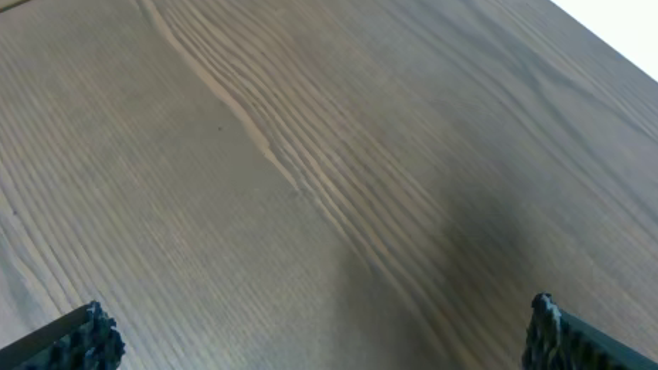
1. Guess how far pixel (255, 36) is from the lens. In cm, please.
40.8cm or so.
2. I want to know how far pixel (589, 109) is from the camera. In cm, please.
Its depth is about 42.2cm.
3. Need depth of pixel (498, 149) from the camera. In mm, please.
389mm, roughly.
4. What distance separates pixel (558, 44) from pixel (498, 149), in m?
approx 0.154m
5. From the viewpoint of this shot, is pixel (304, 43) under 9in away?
Nope.
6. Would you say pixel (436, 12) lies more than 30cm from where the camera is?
Yep.
